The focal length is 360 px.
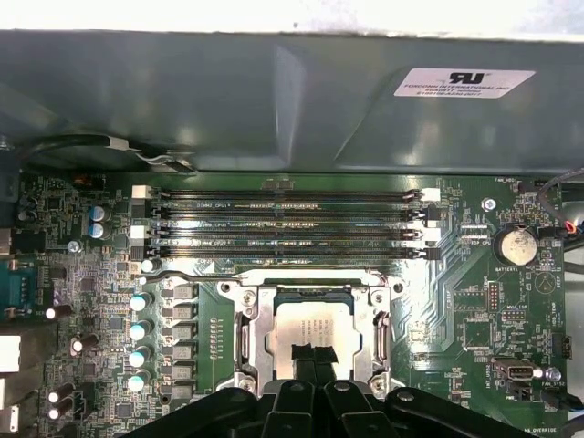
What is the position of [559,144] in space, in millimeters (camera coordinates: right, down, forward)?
(111, -33, 147)

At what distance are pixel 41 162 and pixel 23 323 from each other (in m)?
0.084

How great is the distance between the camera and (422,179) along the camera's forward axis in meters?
0.204

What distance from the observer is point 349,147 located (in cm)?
15.6

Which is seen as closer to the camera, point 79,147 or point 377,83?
point 377,83

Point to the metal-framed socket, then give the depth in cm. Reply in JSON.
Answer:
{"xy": [247, 341], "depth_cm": 19.1}

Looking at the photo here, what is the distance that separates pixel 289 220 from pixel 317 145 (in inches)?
2.27

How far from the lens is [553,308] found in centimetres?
20.4

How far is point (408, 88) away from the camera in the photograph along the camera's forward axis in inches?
3.74

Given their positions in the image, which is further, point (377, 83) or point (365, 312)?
point (365, 312)

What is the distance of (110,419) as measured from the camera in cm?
19.4

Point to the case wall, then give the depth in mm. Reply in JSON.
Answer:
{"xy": [274, 99], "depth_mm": 104}

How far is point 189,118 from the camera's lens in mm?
123

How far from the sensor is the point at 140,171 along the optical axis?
201 millimetres

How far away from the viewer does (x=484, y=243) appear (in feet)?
0.670

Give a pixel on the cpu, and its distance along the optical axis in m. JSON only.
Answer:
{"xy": [314, 320], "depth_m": 0.191}

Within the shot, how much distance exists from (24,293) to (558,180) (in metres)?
0.298

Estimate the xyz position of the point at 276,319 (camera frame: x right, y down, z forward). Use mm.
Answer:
(-8, 51, 193)

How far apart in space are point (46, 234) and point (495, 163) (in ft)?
0.803

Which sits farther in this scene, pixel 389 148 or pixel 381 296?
pixel 381 296
